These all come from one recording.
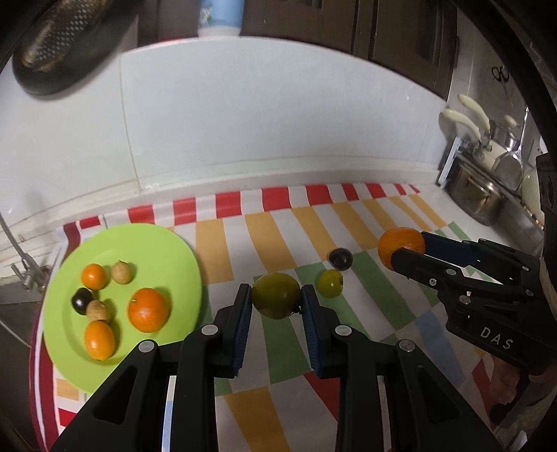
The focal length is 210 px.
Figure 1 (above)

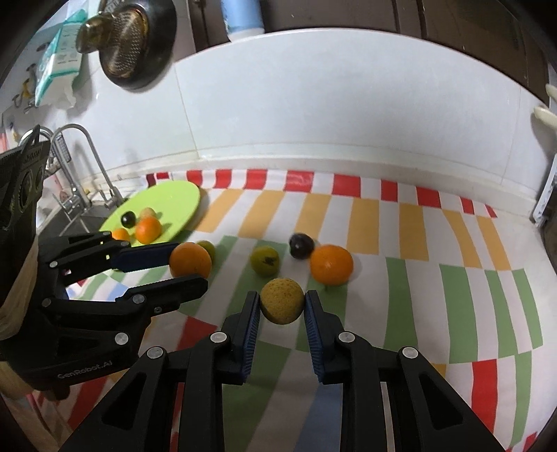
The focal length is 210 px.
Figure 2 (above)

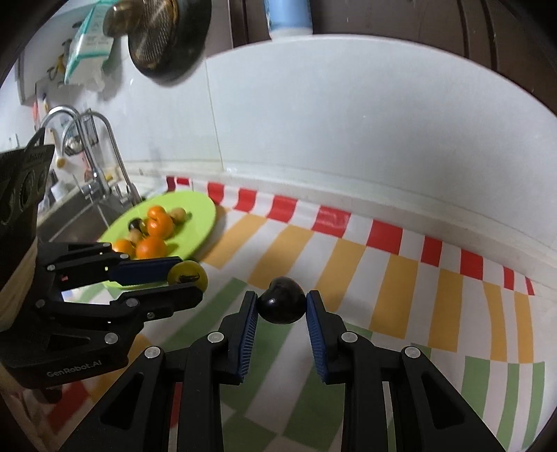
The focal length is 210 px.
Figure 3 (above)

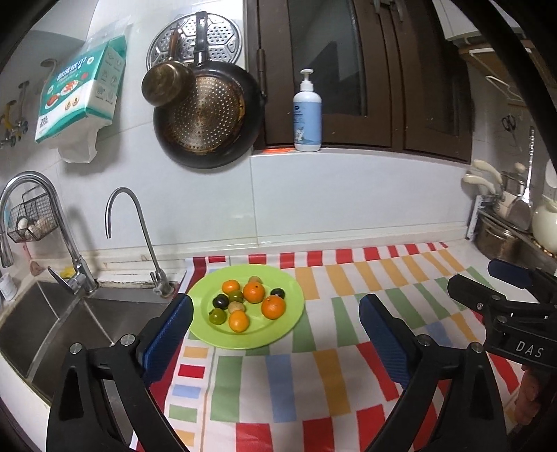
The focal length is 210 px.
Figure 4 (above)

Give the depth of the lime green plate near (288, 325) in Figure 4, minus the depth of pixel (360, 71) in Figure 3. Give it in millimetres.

141

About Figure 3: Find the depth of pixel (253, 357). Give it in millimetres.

158

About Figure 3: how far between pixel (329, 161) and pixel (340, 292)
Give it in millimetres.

163

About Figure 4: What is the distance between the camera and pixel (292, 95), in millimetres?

410

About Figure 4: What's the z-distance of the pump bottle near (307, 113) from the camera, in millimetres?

377

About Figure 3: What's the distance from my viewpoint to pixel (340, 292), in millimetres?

202

